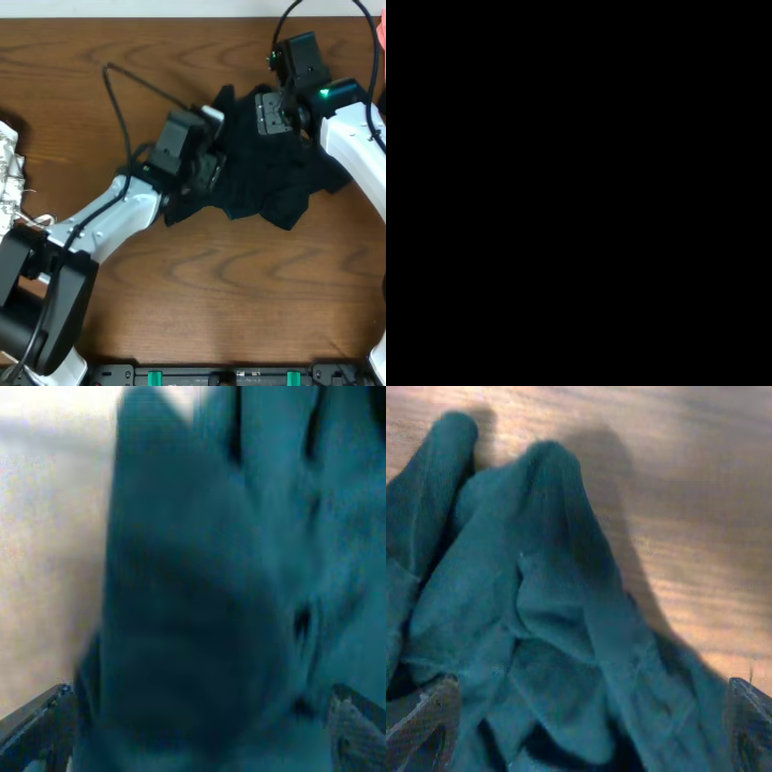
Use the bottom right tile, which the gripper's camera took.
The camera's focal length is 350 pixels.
With respect to the gripper tips, the lateral displacement of the rumpled garment at pixel (532, 622) is 33 mm to the left.
From the viewpoint of this photo, the rumpled garment at pixel (532, 622) is 190 mm away.
